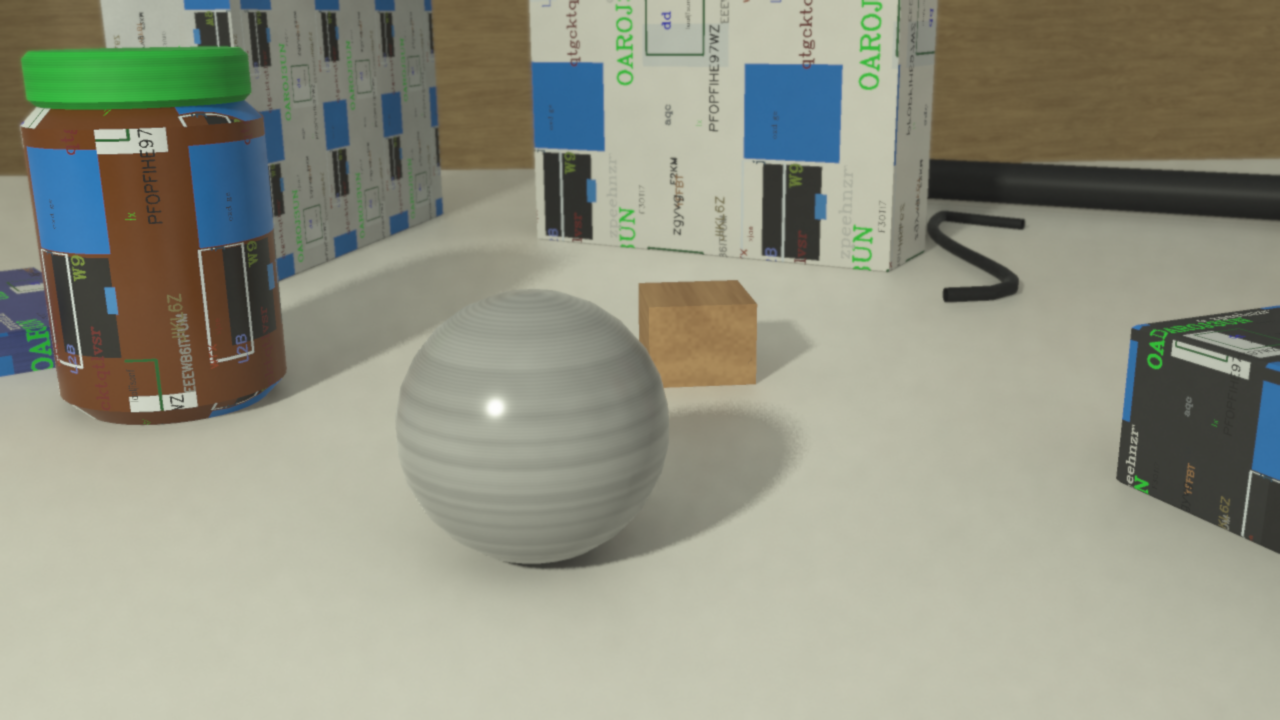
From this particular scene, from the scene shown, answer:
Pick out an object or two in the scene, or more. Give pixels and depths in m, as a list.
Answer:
- block [699,332]: 0.377 m

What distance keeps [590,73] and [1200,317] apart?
36.8 cm

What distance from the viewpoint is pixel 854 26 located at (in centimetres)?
52.7

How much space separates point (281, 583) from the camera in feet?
0.823

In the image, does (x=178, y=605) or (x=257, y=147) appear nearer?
(x=178, y=605)

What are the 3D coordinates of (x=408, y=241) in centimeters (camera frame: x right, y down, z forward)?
(-12.2, -6.2, 63.9)

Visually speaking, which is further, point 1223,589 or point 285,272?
point 285,272

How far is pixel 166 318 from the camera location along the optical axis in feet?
1.110

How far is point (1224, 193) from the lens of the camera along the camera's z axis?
666mm

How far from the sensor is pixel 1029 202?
72.4 centimetres

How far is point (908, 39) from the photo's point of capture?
52.9 cm

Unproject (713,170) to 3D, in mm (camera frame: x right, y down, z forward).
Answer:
(35, -90, 578)

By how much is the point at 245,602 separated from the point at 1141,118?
15.167 ft

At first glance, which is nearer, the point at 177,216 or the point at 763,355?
the point at 177,216

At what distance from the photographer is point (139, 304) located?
0.335m

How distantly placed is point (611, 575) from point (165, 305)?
0.536 feet

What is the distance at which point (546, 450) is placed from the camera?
22.9cm

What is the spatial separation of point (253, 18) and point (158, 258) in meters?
0.214
